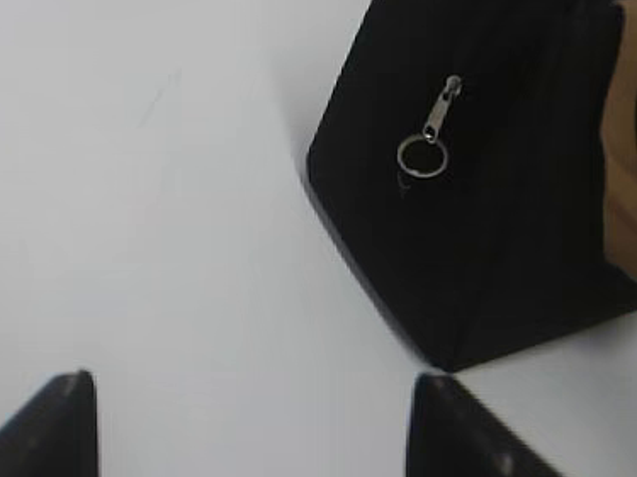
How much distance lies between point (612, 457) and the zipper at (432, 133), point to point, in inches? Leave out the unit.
6.1
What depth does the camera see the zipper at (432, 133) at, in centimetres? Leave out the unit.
35.0
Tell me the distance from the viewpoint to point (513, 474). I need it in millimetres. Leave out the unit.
92
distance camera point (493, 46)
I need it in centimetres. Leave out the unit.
31.8
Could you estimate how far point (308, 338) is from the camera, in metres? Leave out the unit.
0.384
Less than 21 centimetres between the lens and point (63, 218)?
No.
